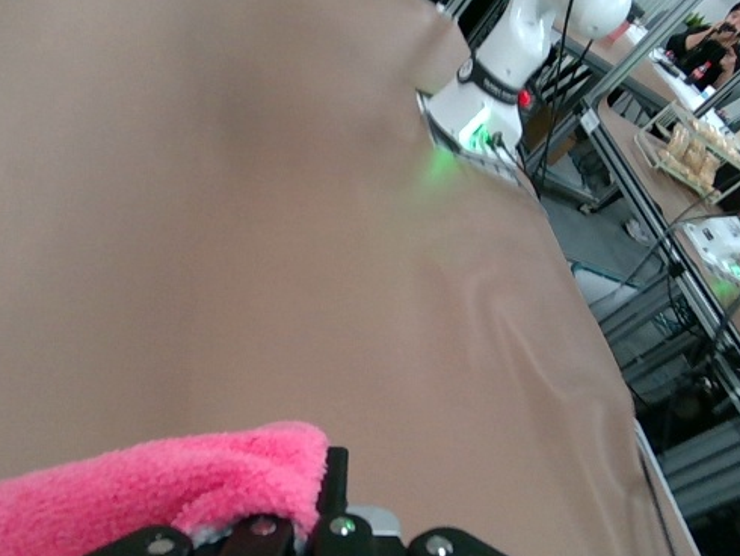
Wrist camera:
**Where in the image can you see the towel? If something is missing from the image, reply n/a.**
(x=62, y=525)

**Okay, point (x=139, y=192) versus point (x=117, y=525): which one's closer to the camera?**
point (x=117, y=525)

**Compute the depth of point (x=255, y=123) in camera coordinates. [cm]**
84.2

